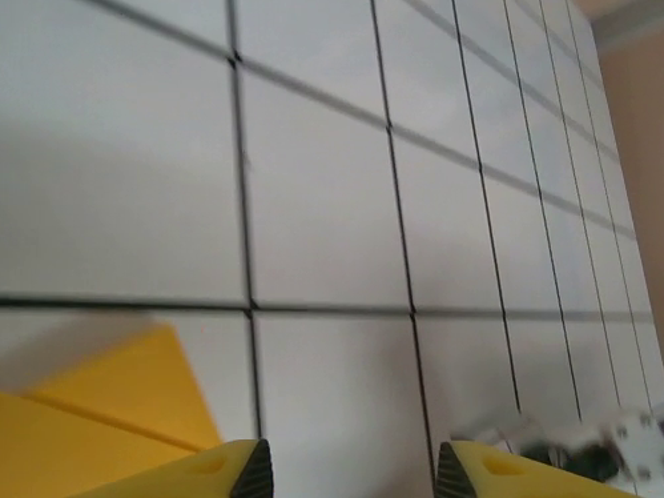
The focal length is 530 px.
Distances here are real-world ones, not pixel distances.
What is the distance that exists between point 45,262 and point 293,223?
96mm

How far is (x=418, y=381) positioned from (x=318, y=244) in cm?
8.6

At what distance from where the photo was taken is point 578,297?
1.443 feet

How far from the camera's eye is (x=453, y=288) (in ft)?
0.96

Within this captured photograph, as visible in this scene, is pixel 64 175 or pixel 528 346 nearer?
pixel 64 175

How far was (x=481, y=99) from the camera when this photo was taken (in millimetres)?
382

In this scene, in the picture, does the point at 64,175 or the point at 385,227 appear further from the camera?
the point at 385,227

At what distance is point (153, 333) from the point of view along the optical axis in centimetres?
16.1

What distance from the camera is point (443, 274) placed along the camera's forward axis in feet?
0.95

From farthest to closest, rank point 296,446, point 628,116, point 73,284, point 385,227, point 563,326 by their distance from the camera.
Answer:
point 628,116 → point 563,326 → point 385,227 → point 296,446 → point 73,284

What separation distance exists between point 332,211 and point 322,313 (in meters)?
0.05

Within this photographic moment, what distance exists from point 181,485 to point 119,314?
0.09m

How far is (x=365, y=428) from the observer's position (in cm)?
21.7

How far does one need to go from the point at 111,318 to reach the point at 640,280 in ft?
2.05

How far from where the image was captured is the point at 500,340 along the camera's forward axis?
1.053 ft

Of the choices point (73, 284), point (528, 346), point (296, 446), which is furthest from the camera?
point (528, 346)

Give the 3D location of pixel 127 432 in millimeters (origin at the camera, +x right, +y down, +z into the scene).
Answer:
(-58, 52, 147)

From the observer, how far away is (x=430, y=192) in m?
0.30

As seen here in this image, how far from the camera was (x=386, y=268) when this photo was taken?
254mm

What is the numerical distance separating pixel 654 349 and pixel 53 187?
637 mm

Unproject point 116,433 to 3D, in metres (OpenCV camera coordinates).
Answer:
(-0.060, 0.051, 0.145)

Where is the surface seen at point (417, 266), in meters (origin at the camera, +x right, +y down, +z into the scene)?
(0.044, 0.009, 0.273)

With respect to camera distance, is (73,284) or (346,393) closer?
(73,284)
